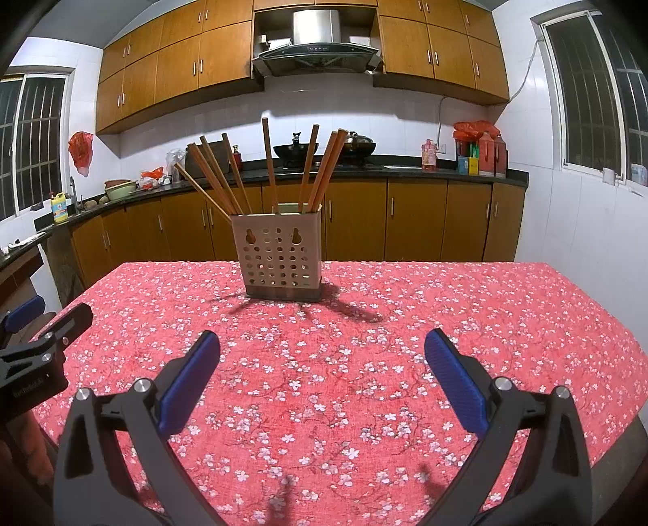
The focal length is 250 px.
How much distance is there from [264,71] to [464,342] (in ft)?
6.766

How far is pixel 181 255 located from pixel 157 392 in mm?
1818

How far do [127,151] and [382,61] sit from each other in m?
2.469

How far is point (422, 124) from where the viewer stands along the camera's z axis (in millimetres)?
1749

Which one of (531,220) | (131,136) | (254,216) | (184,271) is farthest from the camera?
(131,136)

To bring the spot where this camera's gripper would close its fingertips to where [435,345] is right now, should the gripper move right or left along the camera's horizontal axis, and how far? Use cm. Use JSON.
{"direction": "right", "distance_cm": 4.9}

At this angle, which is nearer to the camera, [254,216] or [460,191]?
[254,216]

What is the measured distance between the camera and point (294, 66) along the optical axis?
142.0 centimetres

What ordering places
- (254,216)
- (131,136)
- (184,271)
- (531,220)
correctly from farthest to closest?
1. (131,136)
2. (531,220)
3. (184,271)
4. (254,216)

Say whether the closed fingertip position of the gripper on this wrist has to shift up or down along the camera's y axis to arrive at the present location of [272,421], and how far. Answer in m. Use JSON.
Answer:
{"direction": "down", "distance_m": 0.113}

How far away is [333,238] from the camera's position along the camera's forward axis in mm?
1561

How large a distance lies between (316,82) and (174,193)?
4.549ft

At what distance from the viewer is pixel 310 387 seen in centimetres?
23.9

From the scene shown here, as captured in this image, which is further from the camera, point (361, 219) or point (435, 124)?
point (435, 124)

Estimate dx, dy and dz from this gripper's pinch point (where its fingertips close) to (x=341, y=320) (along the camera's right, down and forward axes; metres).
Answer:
(0.025, 0.044, 0.219)

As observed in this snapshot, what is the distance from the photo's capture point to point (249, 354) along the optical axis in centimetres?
28.4

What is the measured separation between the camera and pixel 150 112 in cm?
145.3

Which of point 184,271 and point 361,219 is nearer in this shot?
point 184,271

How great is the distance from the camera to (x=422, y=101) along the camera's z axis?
1668mm

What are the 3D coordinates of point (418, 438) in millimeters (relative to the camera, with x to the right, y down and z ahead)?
(86, 158, 172)

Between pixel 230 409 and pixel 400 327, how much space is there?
9.46 inches

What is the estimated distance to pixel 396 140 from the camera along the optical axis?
1.814 metres

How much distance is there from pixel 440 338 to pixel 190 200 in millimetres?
1693

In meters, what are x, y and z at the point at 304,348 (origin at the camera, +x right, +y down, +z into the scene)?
(-0.023, 0.105, 0.296)

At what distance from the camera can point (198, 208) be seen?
1462 mm

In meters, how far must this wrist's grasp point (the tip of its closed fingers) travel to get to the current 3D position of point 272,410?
0.144

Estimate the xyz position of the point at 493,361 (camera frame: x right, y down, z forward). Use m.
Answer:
(0.214, 0.122, 0.240)
